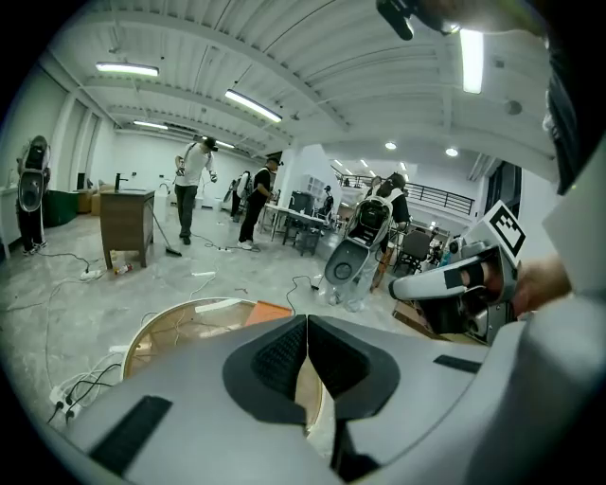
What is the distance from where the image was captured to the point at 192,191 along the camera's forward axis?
1.87 metres

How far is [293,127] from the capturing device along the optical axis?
316.1cm

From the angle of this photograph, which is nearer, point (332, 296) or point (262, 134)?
point (332, 296)

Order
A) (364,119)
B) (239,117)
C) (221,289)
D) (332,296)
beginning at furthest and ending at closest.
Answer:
1. (239,117)
2. (364,119)
3. (332,296)
4. (221,289)

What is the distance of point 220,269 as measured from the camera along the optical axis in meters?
1.57

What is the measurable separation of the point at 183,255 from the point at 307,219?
7.208 ft

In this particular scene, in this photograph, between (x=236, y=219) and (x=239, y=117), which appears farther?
(x=236, y=219)

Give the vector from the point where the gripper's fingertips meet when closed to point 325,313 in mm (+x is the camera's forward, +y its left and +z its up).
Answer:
(1263, -190, -657)

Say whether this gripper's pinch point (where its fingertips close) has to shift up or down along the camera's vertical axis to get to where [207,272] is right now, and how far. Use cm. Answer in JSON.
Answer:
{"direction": "down", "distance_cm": 27.3}

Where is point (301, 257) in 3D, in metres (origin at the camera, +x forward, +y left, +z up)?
(2.819, 0.084, -0.269)

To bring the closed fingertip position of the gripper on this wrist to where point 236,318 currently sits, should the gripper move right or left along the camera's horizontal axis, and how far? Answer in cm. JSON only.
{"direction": "left", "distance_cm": 29.3}

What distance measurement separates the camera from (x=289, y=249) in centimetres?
308.3

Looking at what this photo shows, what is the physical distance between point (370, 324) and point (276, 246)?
2.28 m

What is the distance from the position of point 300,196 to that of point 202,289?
3280mm

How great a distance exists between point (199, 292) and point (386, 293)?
8.511ft

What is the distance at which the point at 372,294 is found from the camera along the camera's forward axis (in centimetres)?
202.0

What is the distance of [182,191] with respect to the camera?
1825 millimetres

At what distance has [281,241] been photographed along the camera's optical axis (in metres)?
3.59

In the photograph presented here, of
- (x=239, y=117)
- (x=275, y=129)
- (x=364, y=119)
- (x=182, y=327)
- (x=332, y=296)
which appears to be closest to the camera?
(x=182, y=327)

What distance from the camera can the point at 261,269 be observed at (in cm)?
190.2

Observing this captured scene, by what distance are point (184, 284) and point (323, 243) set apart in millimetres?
2635

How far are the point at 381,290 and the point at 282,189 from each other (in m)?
3.54

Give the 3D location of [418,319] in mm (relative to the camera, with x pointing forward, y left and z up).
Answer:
(1370, -1375, -935)

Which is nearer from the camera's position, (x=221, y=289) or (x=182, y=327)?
(x=182, y=327)

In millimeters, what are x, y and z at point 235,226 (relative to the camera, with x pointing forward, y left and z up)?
(3705, 1943, 463)

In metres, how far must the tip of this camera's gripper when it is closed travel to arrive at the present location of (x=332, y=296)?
1.60

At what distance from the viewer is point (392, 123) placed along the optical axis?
1947 mm
